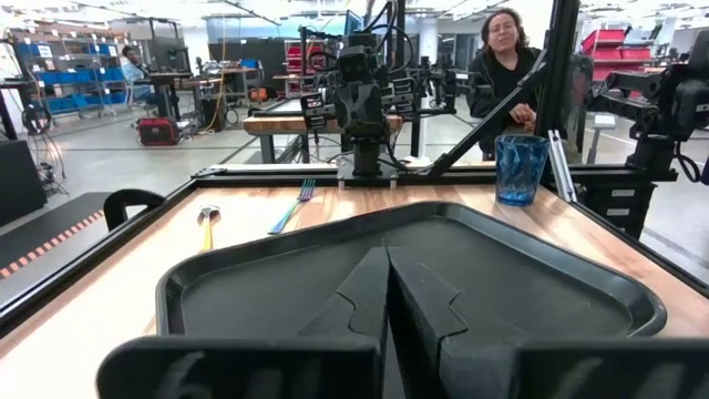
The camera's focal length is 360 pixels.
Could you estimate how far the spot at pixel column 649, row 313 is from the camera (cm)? 33.1 cm
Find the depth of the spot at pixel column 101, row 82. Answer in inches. 199.8 in
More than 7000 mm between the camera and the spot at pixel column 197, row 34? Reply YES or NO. NO
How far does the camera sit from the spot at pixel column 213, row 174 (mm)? 807 mm
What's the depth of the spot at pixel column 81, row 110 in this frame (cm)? 511.9 cm
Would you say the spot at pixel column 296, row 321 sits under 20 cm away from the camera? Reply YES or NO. NO
